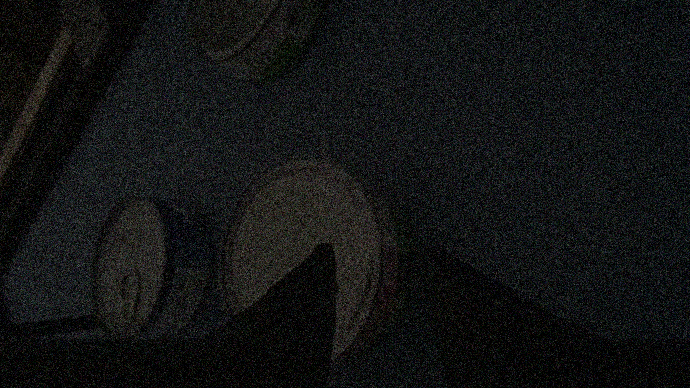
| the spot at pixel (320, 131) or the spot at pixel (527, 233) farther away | the spot at pixel (320, 131) |
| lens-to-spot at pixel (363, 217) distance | 133 millimetres |
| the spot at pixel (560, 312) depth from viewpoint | 122 millimetres |
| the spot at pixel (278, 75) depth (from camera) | 216 millimetres |
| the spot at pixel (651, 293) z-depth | 109 millimetres |
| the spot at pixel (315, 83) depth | 201 millimetres |
